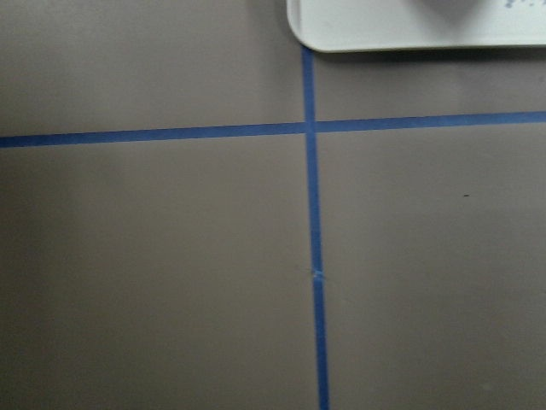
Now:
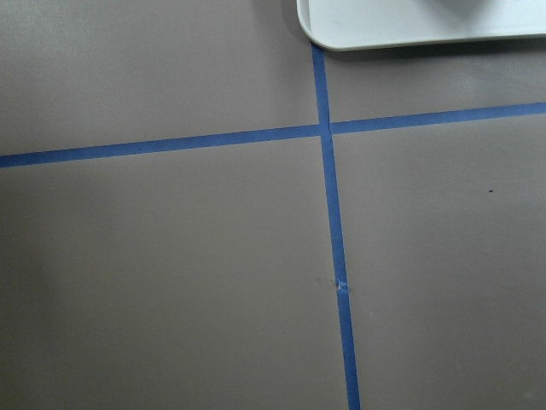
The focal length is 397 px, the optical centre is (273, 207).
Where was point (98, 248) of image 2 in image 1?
[96, 227]
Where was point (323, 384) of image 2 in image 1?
[294, 362]
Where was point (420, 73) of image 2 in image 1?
[406, 77]
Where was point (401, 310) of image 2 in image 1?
[370, 300]
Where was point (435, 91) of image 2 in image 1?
[419, 96]
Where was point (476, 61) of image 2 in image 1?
[462, 67]
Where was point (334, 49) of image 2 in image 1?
[322, 50]
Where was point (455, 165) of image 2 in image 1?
[433, 168]
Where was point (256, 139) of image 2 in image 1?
[245, 134]
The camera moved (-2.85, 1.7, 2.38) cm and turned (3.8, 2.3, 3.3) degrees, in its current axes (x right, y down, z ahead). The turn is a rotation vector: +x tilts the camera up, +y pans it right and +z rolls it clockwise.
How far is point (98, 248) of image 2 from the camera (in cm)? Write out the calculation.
Same point in image 1: (96, 227)
Lens distortion: small
Without the rotation = (96, 227) rotated by (-3.8, -2.3, -3.3) degrees = (78, 265)
Parallax in x = 78 − 98 = -20 px
Pixels from centre = 78 − 273 = -195 px
Depth = (focal length × move right − pixels from centre × move ahead) / parallax = (397 × (-2.85) − (-195) × 2.38) / (-20) = (-1131.45 − (-464.1)) / (-20) = -667.35 / (-20) = 33.4 cm
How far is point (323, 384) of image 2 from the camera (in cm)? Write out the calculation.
Same point in image 1: (294, 362)
Lens distortion: small
Without the rotation = (294, 362) rotated by (-3.8, -2.3, -3.3) degrees = (288, 392)
Parallax in x = 288 − 323 = -35 px
Pixels from centre = 288 − 273 = 15 px
Depth = (focal length × move right − pixels from centre × move ahead) / parallax = (397 × (-2.85) − 15 × 2.38) / (-35) = (-1131.45 − 35.7) / (-35) = -1167.15 / (-35) = 33.3 cm
